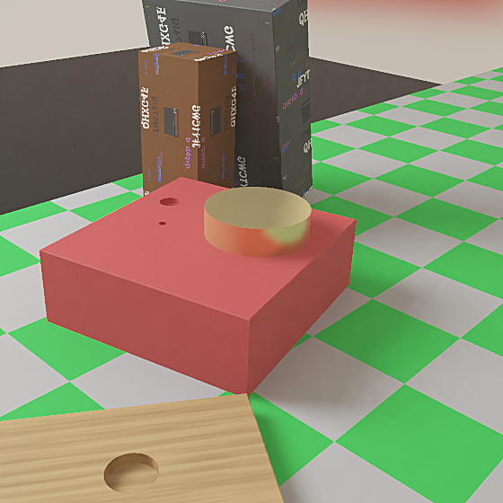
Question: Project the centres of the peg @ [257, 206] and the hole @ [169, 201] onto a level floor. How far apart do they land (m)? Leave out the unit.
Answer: 0.060

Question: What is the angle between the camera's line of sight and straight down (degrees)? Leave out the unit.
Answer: 63

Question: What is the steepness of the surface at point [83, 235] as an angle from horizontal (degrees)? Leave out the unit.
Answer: 0

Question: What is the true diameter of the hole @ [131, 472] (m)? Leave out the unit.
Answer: 0.019

